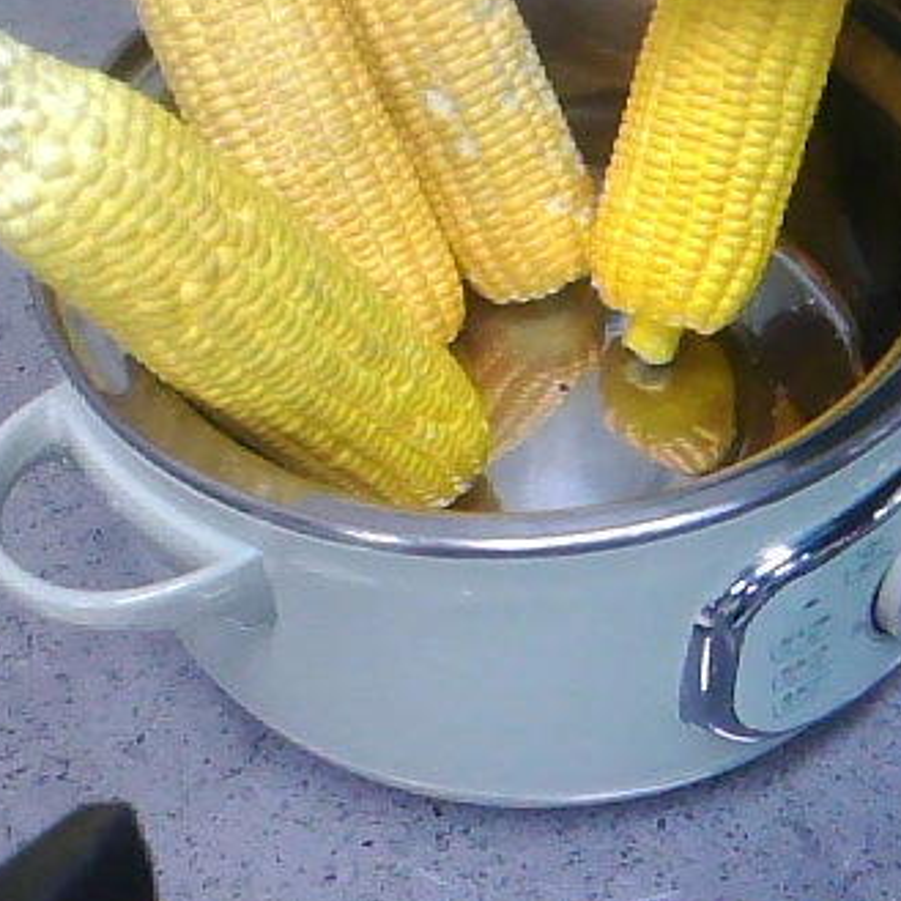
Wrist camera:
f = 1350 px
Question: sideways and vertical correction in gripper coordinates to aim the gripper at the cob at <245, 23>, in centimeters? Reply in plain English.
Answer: To line the gripper up with the cob at <245, 23> in its own frame, it should move 7.9 cm to the left and 6.6 cm up.

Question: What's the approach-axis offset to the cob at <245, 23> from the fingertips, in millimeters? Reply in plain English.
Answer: The cob at <245, 23> lies ahead of the gripper tips, along the gripper axis, by 256 mm.

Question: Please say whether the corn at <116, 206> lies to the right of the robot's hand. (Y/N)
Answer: N

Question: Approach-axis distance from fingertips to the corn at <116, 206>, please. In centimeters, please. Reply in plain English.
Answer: Projected onto the approach axis, the distance from the fingertips to the corn at <116, 206> comes to 16.1 cm.

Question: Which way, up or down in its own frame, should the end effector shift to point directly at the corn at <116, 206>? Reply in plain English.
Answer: To aim directly at the corn at <116, 206>, the end effector must shift, in its own frame, up.

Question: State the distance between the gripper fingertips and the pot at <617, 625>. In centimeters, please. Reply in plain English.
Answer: Measured at the fingertips, my distance to the pot at <617, 625> is 16.3 cm.

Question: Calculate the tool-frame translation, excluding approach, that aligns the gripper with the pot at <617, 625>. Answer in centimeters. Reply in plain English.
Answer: Aligning the claw with the pot at <617, 625> in the gripper's frame takes 0.9 cm to the right and 5.0 cm down.

